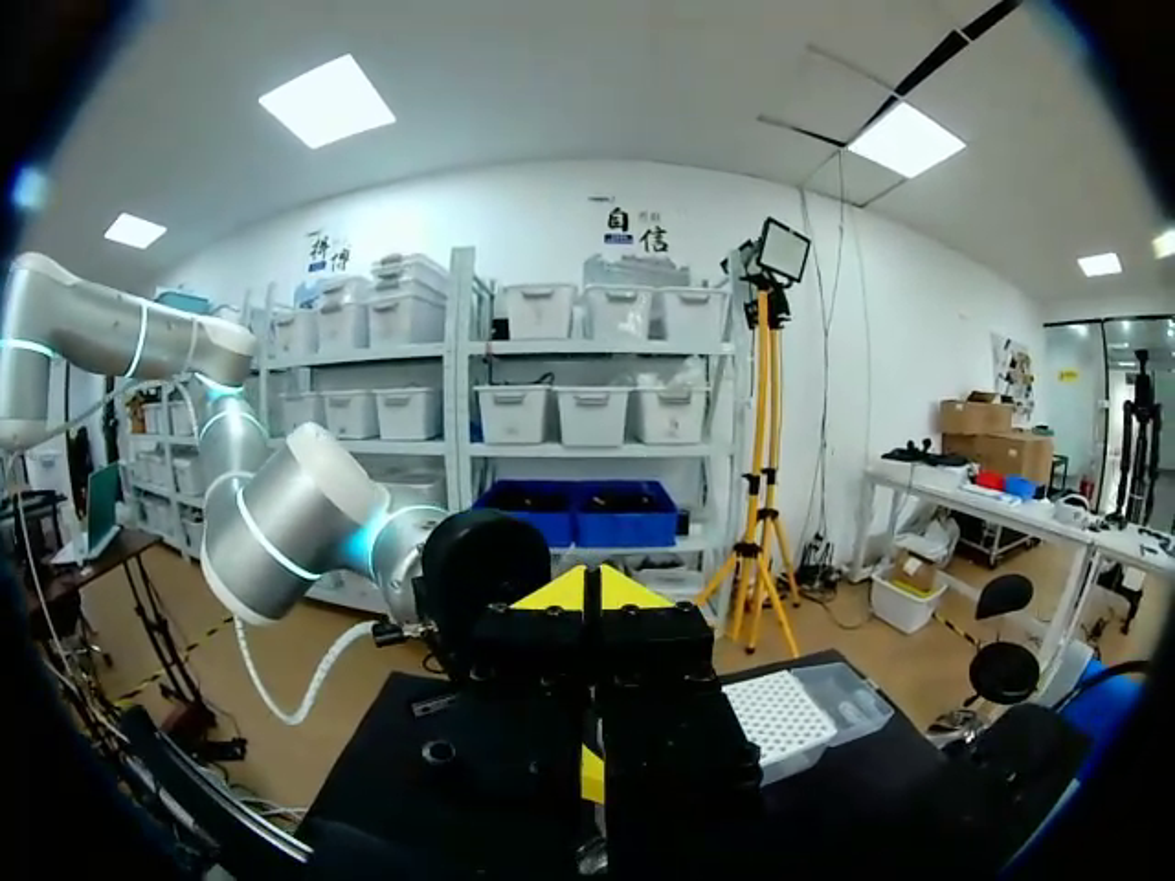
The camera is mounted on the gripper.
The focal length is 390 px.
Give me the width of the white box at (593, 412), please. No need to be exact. 24 centimeters
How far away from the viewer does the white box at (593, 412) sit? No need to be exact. 147 centimeters
